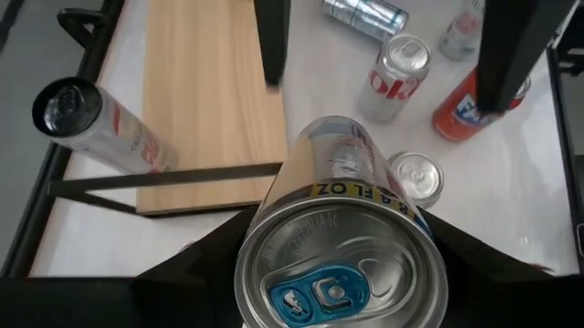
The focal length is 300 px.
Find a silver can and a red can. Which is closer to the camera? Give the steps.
Silver can: at (339, 267), depth ≈ 7.0 cm
Red can: at (459, 121), depth ≈ 37.8 cm
Compare the depths: 7.0 < 37.8
Closer to the camera: silver can
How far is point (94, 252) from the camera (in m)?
0.389
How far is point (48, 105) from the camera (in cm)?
23.2
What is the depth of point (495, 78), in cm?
10.7
